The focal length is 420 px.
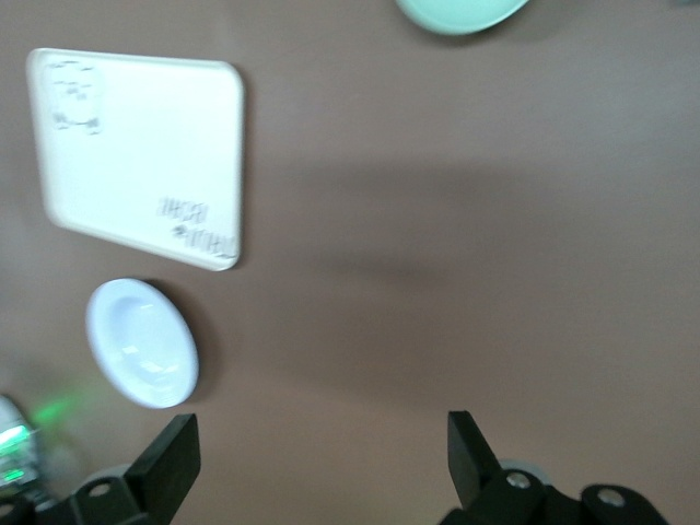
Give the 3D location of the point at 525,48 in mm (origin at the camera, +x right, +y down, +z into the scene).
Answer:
(157, -196, 382)

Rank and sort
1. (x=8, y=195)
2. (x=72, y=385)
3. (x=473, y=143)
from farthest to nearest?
1. (x=72, y=385)
2. (x=8, y=195)
3. (x=473, y=143)

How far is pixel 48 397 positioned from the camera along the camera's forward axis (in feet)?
2.92

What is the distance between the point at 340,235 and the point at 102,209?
411mm

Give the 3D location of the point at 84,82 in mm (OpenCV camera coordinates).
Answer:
(-386, -262, 604)

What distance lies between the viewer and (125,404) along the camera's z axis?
0.78 meters

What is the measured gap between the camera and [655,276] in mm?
387

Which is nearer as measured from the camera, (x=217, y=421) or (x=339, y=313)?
(x=339, y=313)

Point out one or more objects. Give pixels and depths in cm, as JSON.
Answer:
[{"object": "plate", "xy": [142, 341], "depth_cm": 69.5}]

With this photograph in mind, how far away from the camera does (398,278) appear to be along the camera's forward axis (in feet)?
1.62

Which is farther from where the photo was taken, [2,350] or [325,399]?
[2,350]

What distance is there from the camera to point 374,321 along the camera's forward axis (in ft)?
1.71

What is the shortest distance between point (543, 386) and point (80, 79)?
0.74 metres

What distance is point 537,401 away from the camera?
46.3 cm

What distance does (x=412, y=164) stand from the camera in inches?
17.79

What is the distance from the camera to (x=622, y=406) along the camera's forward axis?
428 mm

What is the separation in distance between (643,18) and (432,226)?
25.0 cm

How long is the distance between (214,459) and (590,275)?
0.65m
